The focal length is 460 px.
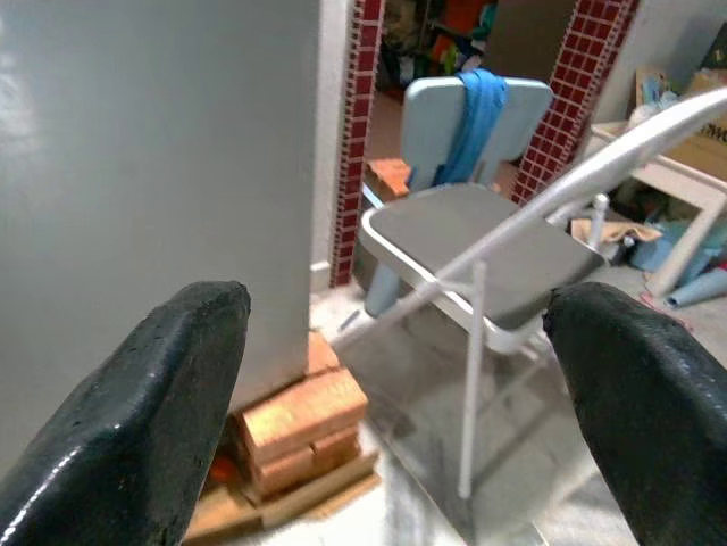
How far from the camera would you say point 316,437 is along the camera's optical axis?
78.1 centimetres

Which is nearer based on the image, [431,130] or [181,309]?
[181,309]

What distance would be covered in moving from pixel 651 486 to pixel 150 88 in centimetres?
45.5

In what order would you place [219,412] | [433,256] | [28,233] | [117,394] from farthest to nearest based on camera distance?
[433,256] → [28,233] → [219,412] → [117,394]

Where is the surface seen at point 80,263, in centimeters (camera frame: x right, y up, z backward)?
(-27.9, 0.3, -45.0)

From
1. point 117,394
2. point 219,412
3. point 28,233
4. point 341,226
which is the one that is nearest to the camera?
point 117,394

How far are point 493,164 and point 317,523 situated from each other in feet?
2.80

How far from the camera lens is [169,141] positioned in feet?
1.46

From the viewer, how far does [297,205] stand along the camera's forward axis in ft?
1.92

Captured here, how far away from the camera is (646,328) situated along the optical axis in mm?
73

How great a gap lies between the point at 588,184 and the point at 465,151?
50.7 cm

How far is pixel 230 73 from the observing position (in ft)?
1.46

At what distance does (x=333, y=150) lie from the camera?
3.548 ft

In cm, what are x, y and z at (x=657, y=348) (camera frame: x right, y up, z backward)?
(4.5, -1.2, -6.9)

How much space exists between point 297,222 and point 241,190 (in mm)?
99

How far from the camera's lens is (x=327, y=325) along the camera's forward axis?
120.6 cm

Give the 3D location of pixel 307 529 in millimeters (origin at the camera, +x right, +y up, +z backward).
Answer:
(-97, -461, -797)

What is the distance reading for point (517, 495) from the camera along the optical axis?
2.906 ft

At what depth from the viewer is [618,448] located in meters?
0.08

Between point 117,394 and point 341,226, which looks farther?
point 341,226

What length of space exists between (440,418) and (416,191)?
51.2cm

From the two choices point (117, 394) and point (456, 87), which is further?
point (456, 87)

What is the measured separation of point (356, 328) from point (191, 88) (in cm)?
85.2
